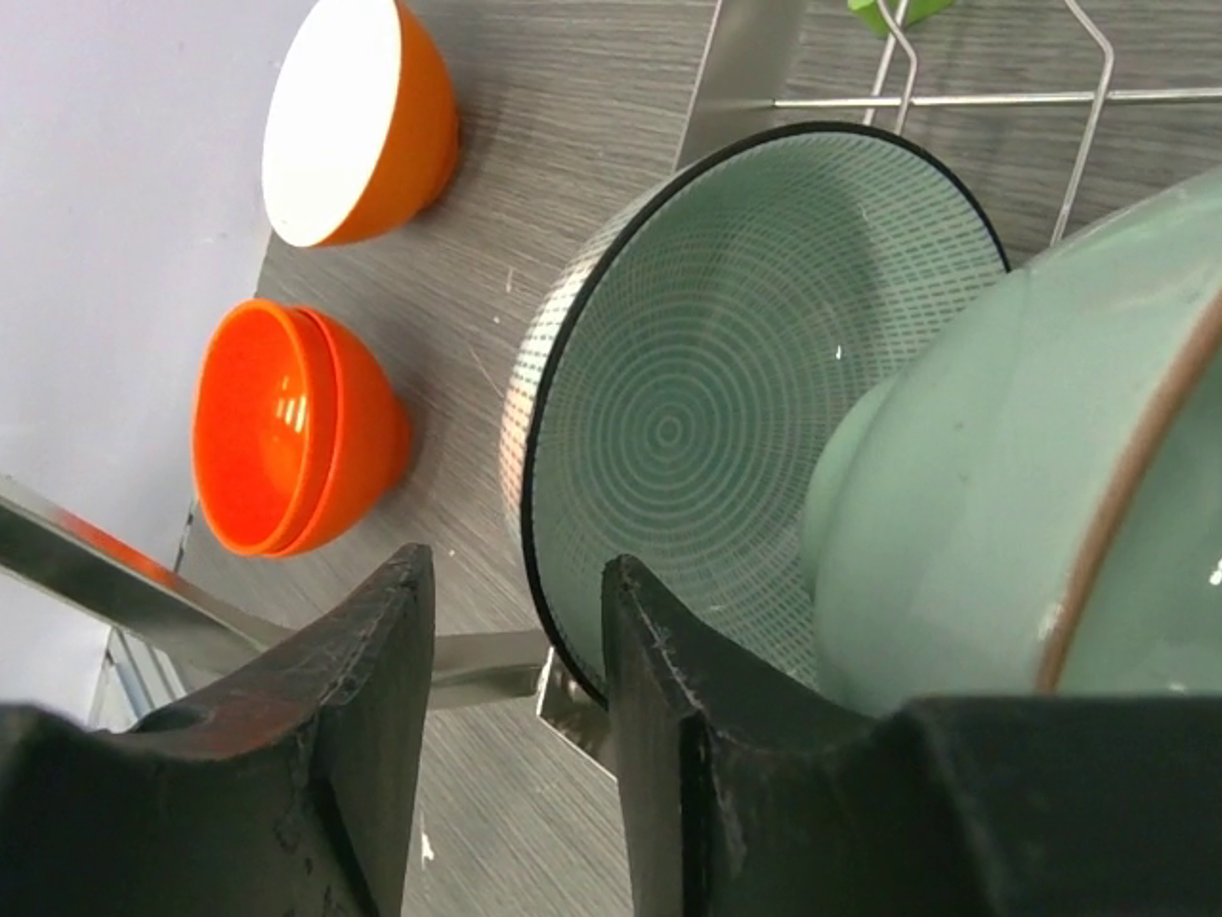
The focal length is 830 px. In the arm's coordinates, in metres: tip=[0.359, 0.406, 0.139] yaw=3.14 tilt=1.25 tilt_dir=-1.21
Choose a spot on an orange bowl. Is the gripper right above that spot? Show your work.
Orange bowl: pixel (359, 153)
Going straight down, the gripper lands at: (833, 595)
Offset right in the image ≈ -0.162 m
Offset up in the image ≈ 0.188 m
Image right, in the arm's axes = (cos(yaw), sin(yaw)) = (cos(3.14), sin(3.14)) = (-1.000, 0.002)
Image up, in the arm's axes = (-sin(yaw), cos(yaw)) = (-0.002, -1.000)
Move = offset right · image right + offset up · image up = -0.162 · (-1.000, 0.002) + 0.188 · (-0.002, -1.000) = (0.162, -0.188) m
New position = tip + move = (0.359, 0.406) + (0.162, -0.188) = (0.521, 0.218) m
Distance to move = √(0.162² + (-0.188)²) = 0.248 m
Lined up (within 0.02 m)? 0.248 ≥ 0.02, so no
